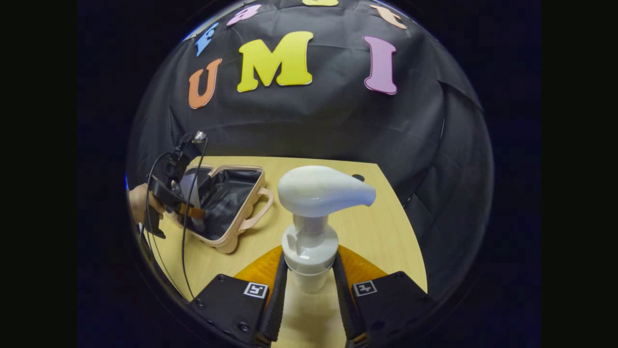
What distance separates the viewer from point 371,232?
374mm

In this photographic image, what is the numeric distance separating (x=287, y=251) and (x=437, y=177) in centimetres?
94.2

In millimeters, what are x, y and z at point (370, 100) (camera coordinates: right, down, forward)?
(246, -358, 520)

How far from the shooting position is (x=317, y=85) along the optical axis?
50.3 centimetres

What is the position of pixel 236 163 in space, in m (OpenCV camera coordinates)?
(-0.368, -0.078, 0.698)

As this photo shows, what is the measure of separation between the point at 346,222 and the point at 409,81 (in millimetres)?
700

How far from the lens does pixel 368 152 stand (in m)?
0.674

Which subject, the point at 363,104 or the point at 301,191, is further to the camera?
the point at 363,104

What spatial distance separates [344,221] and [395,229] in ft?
0.527

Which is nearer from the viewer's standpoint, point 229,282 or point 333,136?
point 229,282

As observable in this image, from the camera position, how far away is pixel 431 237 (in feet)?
2.209

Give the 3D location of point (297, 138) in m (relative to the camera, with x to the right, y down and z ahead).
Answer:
(-0.058, -0.197, 0.661)

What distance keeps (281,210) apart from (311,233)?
14.54 inches

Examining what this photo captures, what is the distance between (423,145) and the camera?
0.604m

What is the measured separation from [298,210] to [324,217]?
0.067 feet

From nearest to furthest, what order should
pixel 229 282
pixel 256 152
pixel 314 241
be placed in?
1. pixel 229 282
2. pixel 314 241
3. pixel 256 152

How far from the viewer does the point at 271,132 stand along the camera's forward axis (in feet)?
2.163

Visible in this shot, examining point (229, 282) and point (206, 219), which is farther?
point (206, 219)

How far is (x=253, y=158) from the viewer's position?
733mm

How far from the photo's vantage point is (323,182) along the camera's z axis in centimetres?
8.0

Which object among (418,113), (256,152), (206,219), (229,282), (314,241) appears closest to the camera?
(229,282)

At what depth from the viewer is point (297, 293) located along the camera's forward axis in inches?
7.96

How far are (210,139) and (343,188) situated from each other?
960 millimetres
